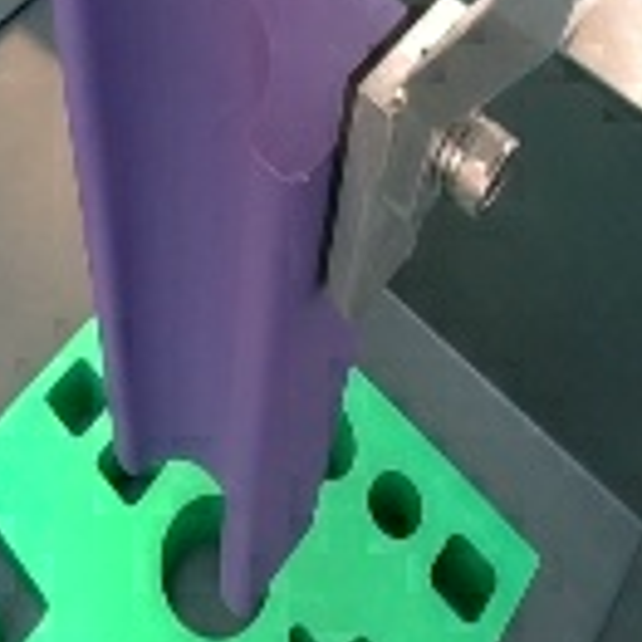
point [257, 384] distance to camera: 149 mm
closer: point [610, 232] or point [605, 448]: point [610, 232]
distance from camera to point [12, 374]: 432 mm
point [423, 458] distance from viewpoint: 400 mm
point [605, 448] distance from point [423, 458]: 117 mm
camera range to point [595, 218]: 389 mm
